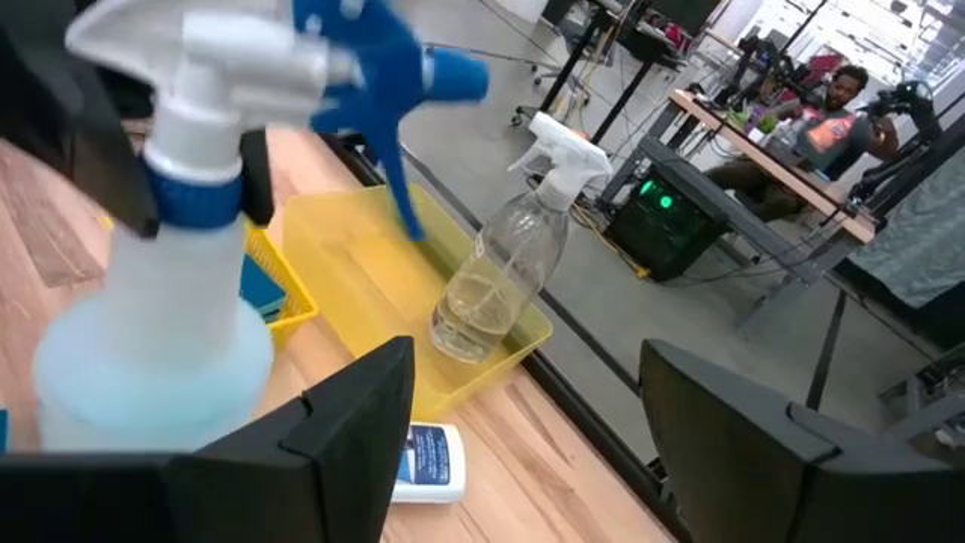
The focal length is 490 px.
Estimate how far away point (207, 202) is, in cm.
15.5
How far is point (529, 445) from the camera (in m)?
0.488
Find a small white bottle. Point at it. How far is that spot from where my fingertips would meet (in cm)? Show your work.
Where the fingertips would meet: at (529, 357), depth ≈ 10.9 cm
Small white bottle: at (430, 459), depth ≈ 38.6 cm
Forward = object depth - fingertip depth = 38.6 - 10.9 = 27.7 cm
Right of the fingertips ≈ -5.1 cm
Down from the fingertips ≈ 12.7 cm
Straight-line distance = √(forward² + right² + down²) = √(27.7² + (-5.1)² + 12.7²) = 30.9 cm
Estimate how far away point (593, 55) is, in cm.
342.0
